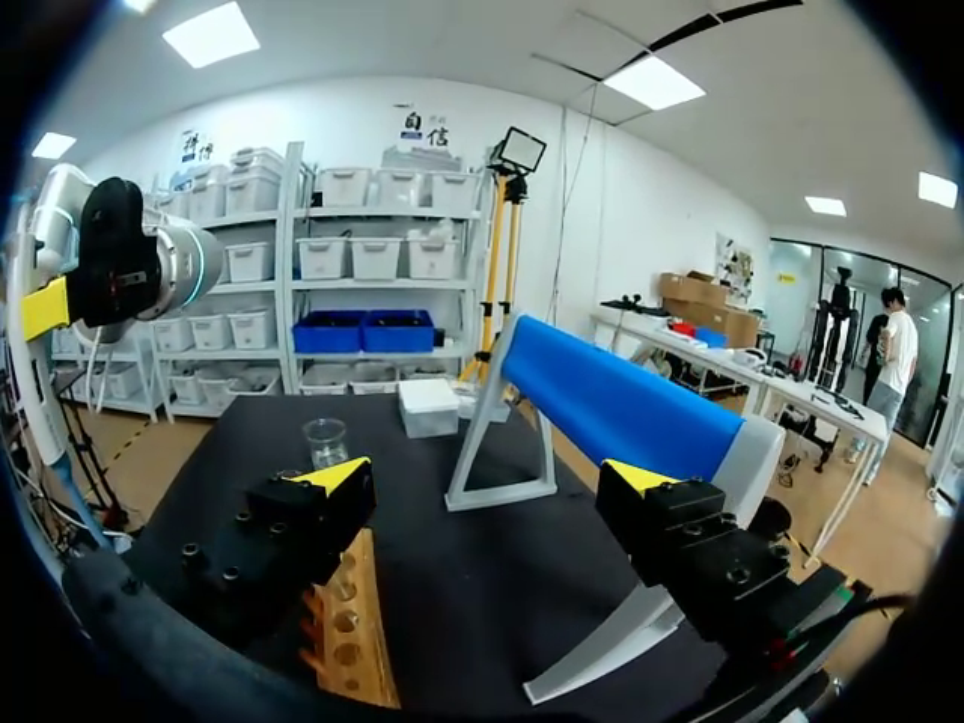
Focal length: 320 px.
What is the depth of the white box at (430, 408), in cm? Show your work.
Physical size ~ 10.3 cm
Opposite edges: (401, 408), (457, 408)
Apparent size = 457 - 401 = 56 px
Distance = focal length * physical size / apparent size = 320 * 10.3 / 56 = 58.9 cm
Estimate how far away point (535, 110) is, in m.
2.124
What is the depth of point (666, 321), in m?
1.963
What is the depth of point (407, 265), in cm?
175.7
